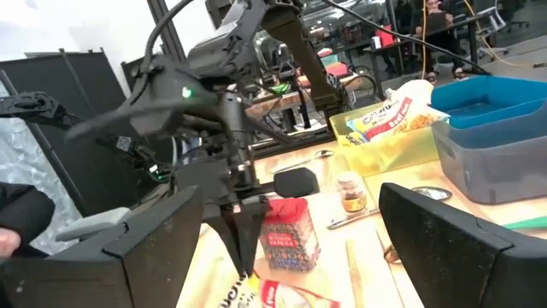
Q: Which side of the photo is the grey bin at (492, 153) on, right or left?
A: right
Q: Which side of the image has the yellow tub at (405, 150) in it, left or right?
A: right
